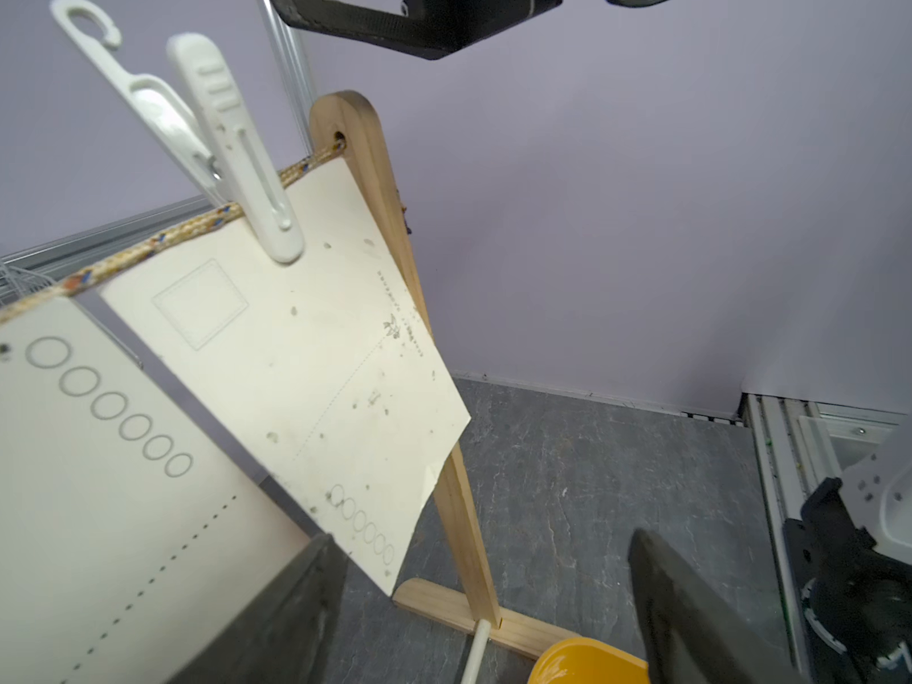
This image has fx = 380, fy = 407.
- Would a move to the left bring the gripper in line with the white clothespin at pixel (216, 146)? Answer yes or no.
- yes
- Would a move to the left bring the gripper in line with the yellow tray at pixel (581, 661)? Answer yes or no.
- no
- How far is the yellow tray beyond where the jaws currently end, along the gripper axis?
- approx. 11.7 cm
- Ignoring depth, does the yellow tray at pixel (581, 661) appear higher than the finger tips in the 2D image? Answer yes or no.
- no
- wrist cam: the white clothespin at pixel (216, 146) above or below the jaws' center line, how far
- 8.4 cm up
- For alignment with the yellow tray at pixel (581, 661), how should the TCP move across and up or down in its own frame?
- 9.1 cm right and 30.0 cm down
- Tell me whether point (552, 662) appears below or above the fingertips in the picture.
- below
